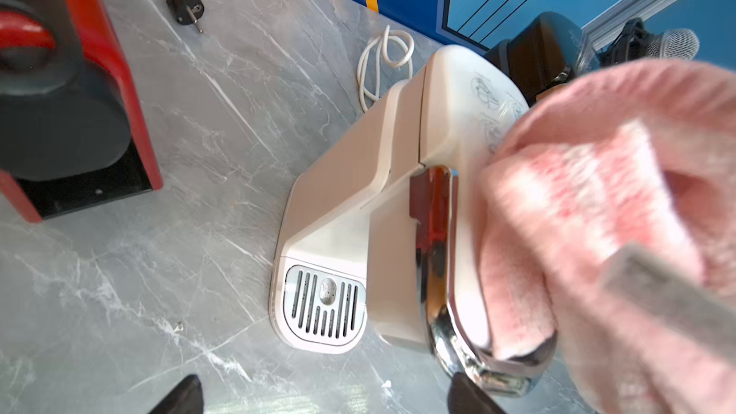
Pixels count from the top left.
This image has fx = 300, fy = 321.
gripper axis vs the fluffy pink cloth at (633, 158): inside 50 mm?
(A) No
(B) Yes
(A)
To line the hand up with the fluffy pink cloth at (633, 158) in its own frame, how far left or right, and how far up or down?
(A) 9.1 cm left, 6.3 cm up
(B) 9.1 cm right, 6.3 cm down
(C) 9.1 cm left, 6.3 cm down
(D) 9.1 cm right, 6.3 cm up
(D)
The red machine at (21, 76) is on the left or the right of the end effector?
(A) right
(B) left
(B)
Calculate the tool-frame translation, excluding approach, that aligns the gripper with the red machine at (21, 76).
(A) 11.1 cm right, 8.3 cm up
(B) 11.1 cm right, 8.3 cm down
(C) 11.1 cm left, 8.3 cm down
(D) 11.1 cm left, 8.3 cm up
(D)
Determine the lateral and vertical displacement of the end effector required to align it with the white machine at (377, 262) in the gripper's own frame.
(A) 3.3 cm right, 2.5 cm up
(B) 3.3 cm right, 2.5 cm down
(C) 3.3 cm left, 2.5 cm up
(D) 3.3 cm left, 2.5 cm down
(B)
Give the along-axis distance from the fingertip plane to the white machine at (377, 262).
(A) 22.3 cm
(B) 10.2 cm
(B)
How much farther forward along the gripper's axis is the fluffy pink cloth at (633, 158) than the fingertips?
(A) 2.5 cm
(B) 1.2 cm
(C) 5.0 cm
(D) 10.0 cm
(A)
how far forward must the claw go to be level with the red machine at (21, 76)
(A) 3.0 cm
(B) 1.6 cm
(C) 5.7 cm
(C)
